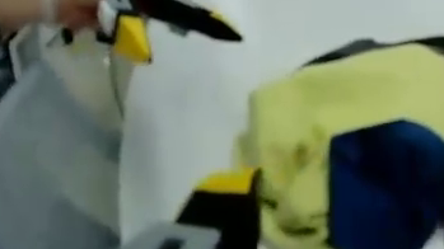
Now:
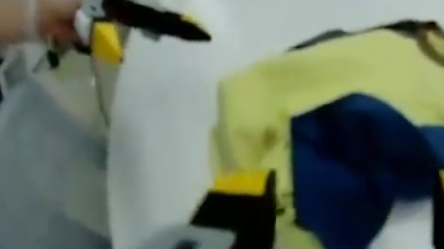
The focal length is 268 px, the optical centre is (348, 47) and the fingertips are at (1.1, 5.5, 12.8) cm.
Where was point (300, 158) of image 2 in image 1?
[338, 180]
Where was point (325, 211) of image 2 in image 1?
[358, 233]
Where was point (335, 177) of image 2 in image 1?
[370, 200]
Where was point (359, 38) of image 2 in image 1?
[392, 52]
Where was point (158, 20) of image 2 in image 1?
[186, 15]
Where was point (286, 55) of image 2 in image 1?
[321, 65]
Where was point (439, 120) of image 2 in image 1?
out of view
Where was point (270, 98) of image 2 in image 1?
[304, 111]
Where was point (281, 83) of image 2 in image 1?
[316, 96]
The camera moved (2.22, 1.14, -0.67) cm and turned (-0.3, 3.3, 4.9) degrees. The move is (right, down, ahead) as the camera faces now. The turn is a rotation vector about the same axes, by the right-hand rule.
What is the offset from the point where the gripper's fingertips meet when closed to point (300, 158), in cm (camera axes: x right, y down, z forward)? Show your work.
In image 1: (338, 180)
Lens distortion: too large to triangulate
Estimated depth: about 15.3 cm
Right of the camera: about -2.9 cm
Down from the camera: about 6.9 cm
From the fingertips = (right, down, depth) - fingertips = (-2.9, 6.9, 15.3) - (1.1, 5.5, 12.8) = (-4.0, 1.4, 2.5) cm
Would the fingertips close on that exact spot? no
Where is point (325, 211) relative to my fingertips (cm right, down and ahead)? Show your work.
In image 1: (358, 233)
Lens distortion: too large to triangulate
Estimated depth: about 13.4 cm
Right of the camera: about -1.4 cm
Down from the camera: about 9.6 cm
From the fingertips = (right, down, depth) - fingertips = (-1.4, 9.6, 13.4) - (1.1, 5.5, 12.8) = (-2.5, 4.1, 0.6) cm
Would the fingertips close on that exact spot? no
